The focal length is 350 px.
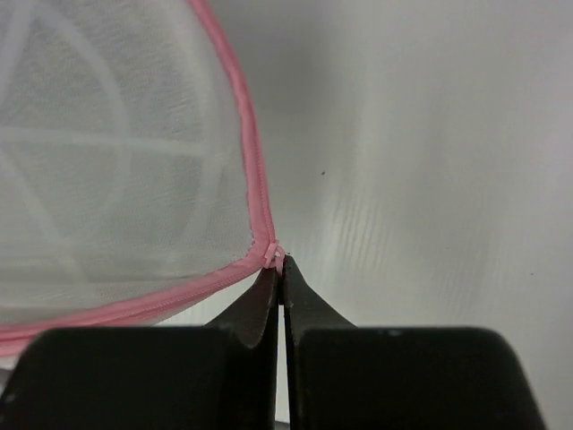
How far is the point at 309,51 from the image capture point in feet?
0.712

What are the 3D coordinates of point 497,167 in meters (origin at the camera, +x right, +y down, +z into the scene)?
(0.132, -0.030, 0.215)

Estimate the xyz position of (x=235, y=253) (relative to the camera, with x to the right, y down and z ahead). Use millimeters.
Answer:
(-31, 24, 222)

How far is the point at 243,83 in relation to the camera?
0.217 m

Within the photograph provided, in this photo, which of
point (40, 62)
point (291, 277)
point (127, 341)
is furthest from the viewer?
point (40, 62)

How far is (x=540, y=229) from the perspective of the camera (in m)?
0.217

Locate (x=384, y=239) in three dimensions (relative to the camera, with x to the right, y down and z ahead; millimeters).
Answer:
(64, 15, 225)

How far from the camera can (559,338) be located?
22.3 cm

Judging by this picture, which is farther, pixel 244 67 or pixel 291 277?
pixel 244 67

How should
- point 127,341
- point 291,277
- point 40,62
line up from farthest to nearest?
point 40,62 → point 291,277 → point 127,341

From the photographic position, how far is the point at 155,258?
218 millimetres

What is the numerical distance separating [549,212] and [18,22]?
34.1 cm

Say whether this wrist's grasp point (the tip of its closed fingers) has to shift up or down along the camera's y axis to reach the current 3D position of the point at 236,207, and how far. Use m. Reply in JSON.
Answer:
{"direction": "up", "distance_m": 0.026}

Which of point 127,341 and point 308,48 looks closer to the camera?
point 127,341

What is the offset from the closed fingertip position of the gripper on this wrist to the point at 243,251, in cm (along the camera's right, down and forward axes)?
(-2.4, 0.2, 7.3)

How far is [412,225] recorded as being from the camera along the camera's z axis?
0.223 meters

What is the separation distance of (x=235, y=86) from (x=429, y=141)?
125mm

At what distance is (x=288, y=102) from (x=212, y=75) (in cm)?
4.9

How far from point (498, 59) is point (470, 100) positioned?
0.028 meters

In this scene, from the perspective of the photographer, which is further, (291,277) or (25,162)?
(25,162)

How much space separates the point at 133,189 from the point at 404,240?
17.4 cm

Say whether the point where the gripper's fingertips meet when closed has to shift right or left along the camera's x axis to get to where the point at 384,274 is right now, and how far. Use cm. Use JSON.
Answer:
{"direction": "right", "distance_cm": 6.7}

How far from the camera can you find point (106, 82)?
20.9 centimetres

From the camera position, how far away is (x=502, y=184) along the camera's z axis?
0.708 ft

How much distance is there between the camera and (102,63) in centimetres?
20.7

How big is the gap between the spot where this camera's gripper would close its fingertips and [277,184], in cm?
8.8

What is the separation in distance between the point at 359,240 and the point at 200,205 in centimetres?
10.4
